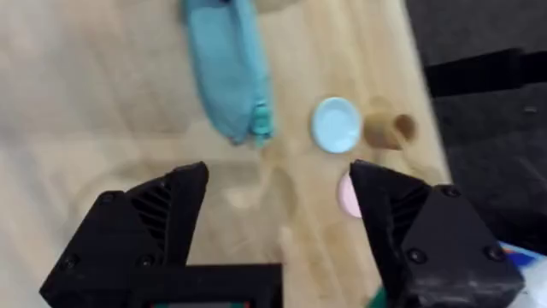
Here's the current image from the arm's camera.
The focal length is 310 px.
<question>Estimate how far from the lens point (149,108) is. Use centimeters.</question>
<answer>Depth: 36.6 cm.</answer>
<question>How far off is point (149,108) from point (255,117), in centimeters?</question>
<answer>Straight line: 13.6 cm.</answer>
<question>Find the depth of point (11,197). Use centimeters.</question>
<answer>Roughly 32.2 cm from the viewpoint.</answer>
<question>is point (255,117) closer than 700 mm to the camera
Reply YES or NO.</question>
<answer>YES</answer>
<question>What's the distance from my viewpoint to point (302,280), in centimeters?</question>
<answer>45.6 cm or so.</answer>
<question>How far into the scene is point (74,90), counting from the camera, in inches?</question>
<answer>Estimated at 13.2 in.</answer>
